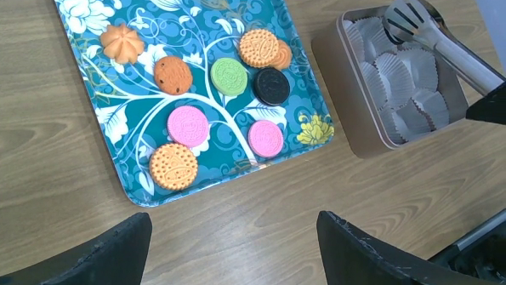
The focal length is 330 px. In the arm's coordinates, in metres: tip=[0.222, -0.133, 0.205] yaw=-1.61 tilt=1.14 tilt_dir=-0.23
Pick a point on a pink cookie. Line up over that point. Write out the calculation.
Pink cookie: pixel (187, 122)
Where the gripper would land: (160, 239)
Error right in the image ≈ 0.021 m
Error up in the image ≈ 0.122 m
Image right, in the arm's axes = (cos(yaw), sin(yaw)) = (cos(-1.61), sin(-1.61)) = (-0.039, -0.999)
Image up, in the arm's axes = (-sin(yaw), cos(yaw)) = (0.999, -0.039)
Move = error right × image right + error up × image up = 0.021 × (-0.039, -0.999) + 0.122 × (0.999, -0.039) = (0.121, -0.026) m
Target = tip + move = (0.222, -0.133) + (0.121, -0.026) = (0.343, -0.159) m
Length of the move = √(0.121² + (-0.026)²) = 0.124 m
Lined up before moving (within 0.02 m)? 0.124 ≥ 0.02, so no
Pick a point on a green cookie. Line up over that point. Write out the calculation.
Green cookie: pixel (229, 75)
Where the gripper would land: (160, 239)
Error right in the image ≈ 0.068 m
Error up in the image ≈ 0.186 m
Image right, in the arm's axes = (cos(yaw), sin(yaw)) = (cos(-1.61), sin(-1.61)) = (-0.039, -0.999)
Image up, in the arm's axes = (-sin(yaw), cos(yaw)) = (0.999, -0.039)
Move = error right × image right + error up × image up = 0.068 × (-0.039, -0.999) + 0.186 × (0.999, -0.039) = (0.183, -0.075) m
Target = tip + move = (0.222, -0.133) + (0.183, -0.075) = (0.405, -0.208) m
Length of the move = √(0.183² + (-0.075)²) = 0.198 m
Lined up before moving (within 0.02 m)? 0.198 ≥ 0.02, so no
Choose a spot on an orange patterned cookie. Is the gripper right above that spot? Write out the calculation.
Orange patterned cookie: pixel (259, 45)
Where the gripper would land: (160, 239)
Error right in the image ≈ 0.101 m
Error up in the image ≈ 0.225 m
Image right, in the arm's axes = (cos(yaw), sin(yaw)) = (cos(-1.61), sin(-1.61)) = (-0.039, -0.999)
Image up, in the arm's axes = (-sin(yaw), cos(yaw)) = (0.999, -0.039)
Move = error right × image right + error up × image up = 0.101 × (-0.039, -0.999) + 0.225 × (0.999, -0.039) = (0.221, -0.110) m
Target = tip + move = (0.222, -0.133) + (0.221, -0.110) = (0.443, -0.243) m
Length of the move = √(0.221² + (-0.110)²) = 0.247 m
Lined up (within 0.02 m)? 0.247 ≥ 0.02, so no
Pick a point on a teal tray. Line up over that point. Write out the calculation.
Teal tray: pixel (193, 16)
Where the gripper would land: (160, 239)
Error right in the image ≈ 0.025 m
Error up in the image ≈ 0.254 m
Image right, in the arm's axes = (cos(yaw), sin(yaw)) = (cos(-1.61), sin(-1.61)) = (-0.039, -0.999)
Image up, in the arm's axes = (-sin(yaw), cos(yaw)) = (0.999, -0.039)
Move = error right × image right + error up × image up = 0.025 × (-0.039, -0.999) + 0.254 × (0.999, -0.039) = (0.253, -0.035) m
Target = tip + move = (0.222, -0.133) + (0.253, -0.035) = (0.475, -0.168) m
Length of the move = √(0.253² + (-0.035)²) = 0.255 m
Lined up before moving (within 0.02 m)? 0.255 ≥ 0.02, so no
